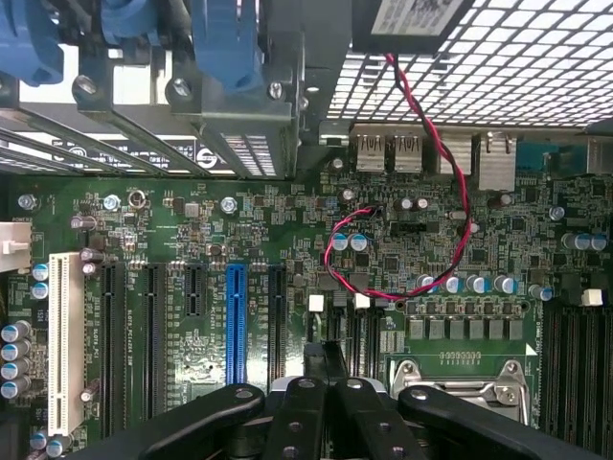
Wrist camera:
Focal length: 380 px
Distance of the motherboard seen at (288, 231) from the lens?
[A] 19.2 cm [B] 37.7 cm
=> A
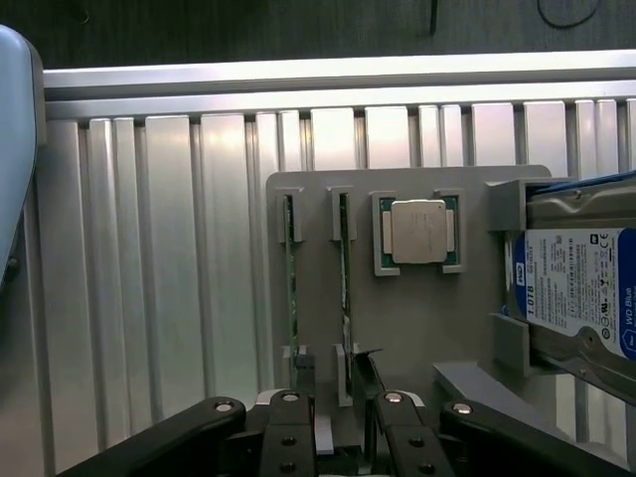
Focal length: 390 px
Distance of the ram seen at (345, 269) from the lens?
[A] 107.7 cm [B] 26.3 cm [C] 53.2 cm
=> B
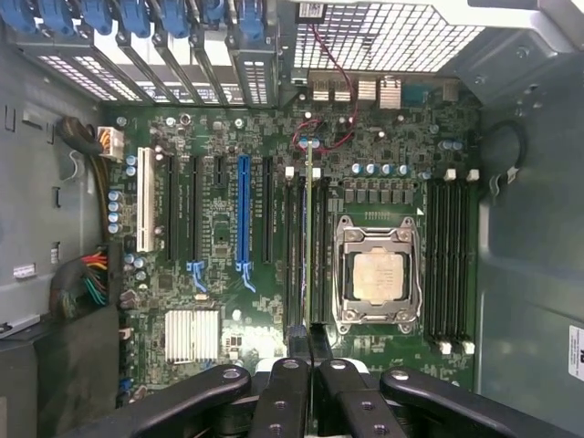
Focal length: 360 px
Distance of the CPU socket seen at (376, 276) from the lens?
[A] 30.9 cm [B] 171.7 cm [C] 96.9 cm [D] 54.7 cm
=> A
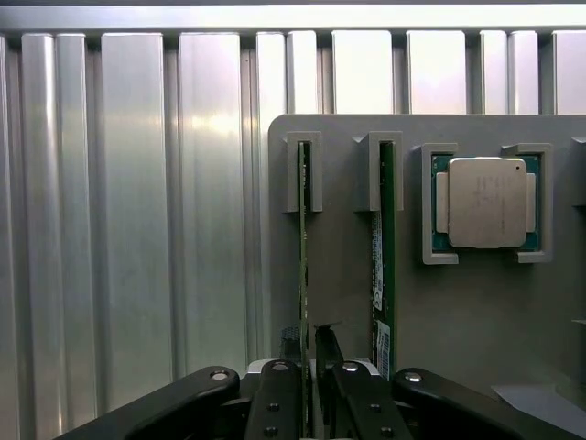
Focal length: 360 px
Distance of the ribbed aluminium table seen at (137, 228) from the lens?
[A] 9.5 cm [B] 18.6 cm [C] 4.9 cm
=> B
